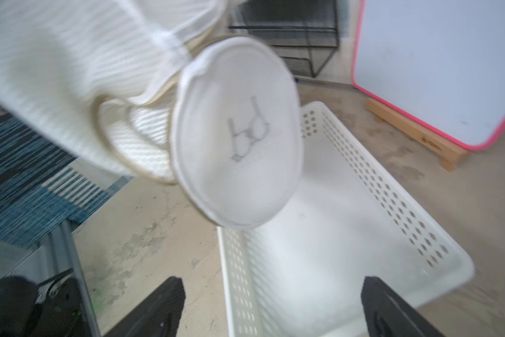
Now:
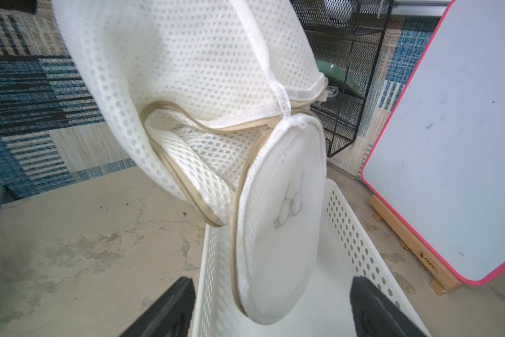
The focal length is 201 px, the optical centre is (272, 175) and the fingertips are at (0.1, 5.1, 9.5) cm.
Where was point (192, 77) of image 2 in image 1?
[101, 62]
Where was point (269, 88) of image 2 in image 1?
[156, 43]
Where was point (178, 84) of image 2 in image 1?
[97, 76]
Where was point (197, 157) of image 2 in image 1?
[140, 137]
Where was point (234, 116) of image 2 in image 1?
[155, 81]
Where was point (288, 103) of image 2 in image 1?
[181, 49]
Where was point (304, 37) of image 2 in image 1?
out of view
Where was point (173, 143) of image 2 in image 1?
[120, 132]
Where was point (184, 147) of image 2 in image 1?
[129, 132]
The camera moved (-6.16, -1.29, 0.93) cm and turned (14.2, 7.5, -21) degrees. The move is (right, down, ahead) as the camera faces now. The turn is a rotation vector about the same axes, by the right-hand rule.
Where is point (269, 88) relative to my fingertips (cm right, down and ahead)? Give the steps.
Same point in image 1: (156, 43)
Lens distortion: small
Corrected for the turn = (156, 43) rotated by (-14.2, -7.5, 21) degrees = (183, 66)
Disparity in x = 183 - 269 = -86 px
Pixels from centre = 183 - 272 = -89 px
Depth = (focal length * move right - pixels from centre * move ahead) / disparity = (201 * (-6.16) - (-89) * 0.93) / (-86) = (-1238.16 - (-82.77)) / (-86) = -1155.39 / (-86) = 13.4 cm
Right of the camera ≈ -0.2 cm
Down from the camera ≈ -5.5 cm
Offset = (right, down, depth) - fingertips = (-0.2, -5.5, 13.4) - (0.1, 5.1, 9.5) = (-0.3, -10.6, 3.9) cm
Between the fingers? no
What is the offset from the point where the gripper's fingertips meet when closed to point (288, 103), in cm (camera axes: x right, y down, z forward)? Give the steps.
Same point in image 1: (181, 49)
Lens distortion: small
Corrected for the turn = (181, 49) rotated by (-14.2, -7.5, 21) degrees = (202, 79)
Disparity in x = 202 - 288 = -86 px
Pixels from centre = 202 - 272 = -70 px
Depth = (focal length * move right - pixels from centre * move ahead) / disparity = (201 * (-6.16) - (-70) * 0.93) / (-86) = (-1238.16 - (-65.1)) / (-86) = -1173.06 / (-86) = 13.6 cm
Right of the camera ≈ 1.1 cm
Down from the camera ≈ -4.5 cm
Offset = (right, down, depth) - fingertips = (1.1, -4.5, 13.6) - (0.1, 5.1, 9.5) = (1.0, -9.6, 4.1) cm
Between the fingers? no
